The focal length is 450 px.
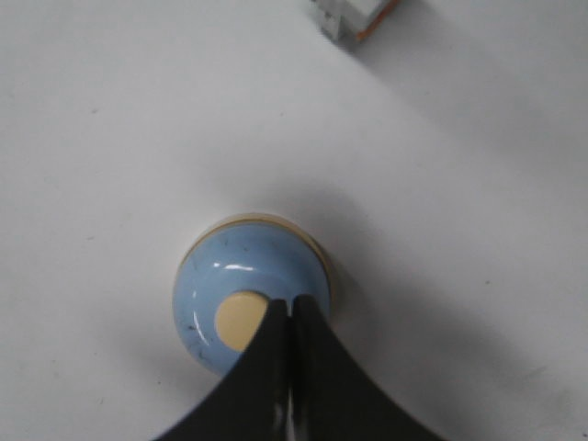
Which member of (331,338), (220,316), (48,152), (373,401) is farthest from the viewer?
(48,152)

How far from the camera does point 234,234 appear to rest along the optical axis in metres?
0.159

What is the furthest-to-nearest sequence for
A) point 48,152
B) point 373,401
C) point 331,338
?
point 48,152, point 331,338, point 373,401

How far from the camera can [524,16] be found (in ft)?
0.620

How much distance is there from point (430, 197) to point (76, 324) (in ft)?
0.511

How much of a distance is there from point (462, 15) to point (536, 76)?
0.131ft

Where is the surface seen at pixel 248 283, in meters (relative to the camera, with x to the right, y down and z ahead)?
(-0.014, 0.024, 0.149)

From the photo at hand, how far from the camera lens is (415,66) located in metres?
0.188

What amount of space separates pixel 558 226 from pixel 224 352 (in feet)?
0.484

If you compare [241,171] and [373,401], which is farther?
[241,171]

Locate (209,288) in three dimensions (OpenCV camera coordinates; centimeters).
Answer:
(-2.7, 2.6, 15.1)

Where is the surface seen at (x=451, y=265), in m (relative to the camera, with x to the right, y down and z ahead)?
(0.068, 0.023, 0.193)

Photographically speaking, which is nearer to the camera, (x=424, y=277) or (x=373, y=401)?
(x=373, y=401)

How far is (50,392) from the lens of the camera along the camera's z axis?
189 millimetres

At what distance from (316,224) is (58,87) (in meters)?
0.117

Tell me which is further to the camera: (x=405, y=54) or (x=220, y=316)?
(x=405, y=54)

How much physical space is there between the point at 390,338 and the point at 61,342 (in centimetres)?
13.7

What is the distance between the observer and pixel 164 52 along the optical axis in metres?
0.183

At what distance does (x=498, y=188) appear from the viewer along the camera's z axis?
192mm

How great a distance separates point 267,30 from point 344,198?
0.075 meters

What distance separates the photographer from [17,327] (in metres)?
0.187

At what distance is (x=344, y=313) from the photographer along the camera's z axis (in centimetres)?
19.3

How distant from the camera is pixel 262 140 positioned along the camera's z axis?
0.611 ft
